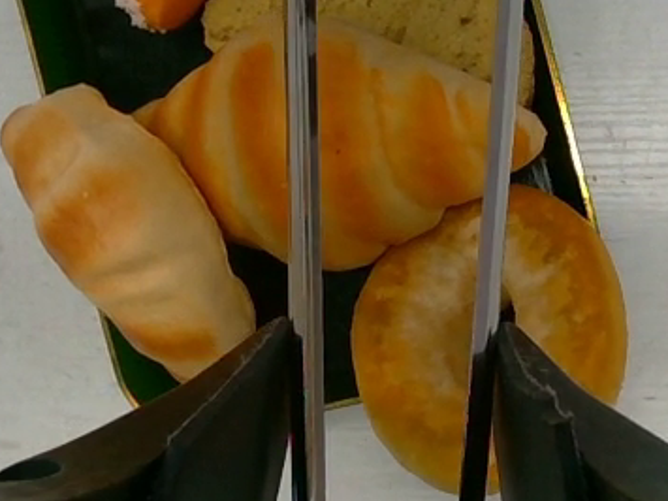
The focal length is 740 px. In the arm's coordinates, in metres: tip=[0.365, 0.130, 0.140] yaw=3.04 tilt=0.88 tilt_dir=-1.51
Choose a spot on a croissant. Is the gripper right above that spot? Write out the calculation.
Croissant: at (125, 221)
Going straight down, the gripper lands at: (453, 309)
Gap right in the image ≈ -0.088 m
Gap up in the image ≈ 0.026 m
Image right, in the arm's axes = (cos(yaw), sin(yaw)) = (cos(3.04), sin(3.04)) = (-0.995, 0.101)
Image up, in the arm's axes = (-sin(yaw), cos(yaw)) = (-0.101, -0.995)
Move = gap right × image right + gap up × image up = -0.088 × (-0.995, 0.101) + 0.026 × (-0.101, -0.995) = (0.085, -0.035) m
Goal = tip + move = (0.365, 0.130) + (0.085, -0.035) = (0.450, 0.095) m
Length of the move = √(0.085² + (-0.035)²) = 0.092 m
Lined up (within 0.02 m)? 0.092 ≥ 0.02, so no
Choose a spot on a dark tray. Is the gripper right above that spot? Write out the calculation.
Dark tray: at (81, 40)
Going straight down, the gripper lands at: (453, 309)
Gap right in the image ≈ -0.153 m
Gap up in the image ≈ 0.099 m
Image right, in the arm's axes = (cos(yaw), sin(yaw)) = (cos(3.04), sin(3.04)) = (-0.995, 0.101)
Image up, in the arm's axes = (-sin(yaw), cos(yaw)) = (-0.101, -0.995)
Move = gap right × image right + gap up × image up = -0.153 × (-0.995, 0.101) + 0.099 × (-0.101, -0.995) = (0.142, -0.114) m
Goal = tip + move = (0.365, 0.130) + (0.142, -0.114) = (0.507, 0.016) m
Length of the move = √(0.142² + (-0.114)²) = 0.182 m
Lined up (within 0.02 m)? 0.182 ≥ 0.02, so no
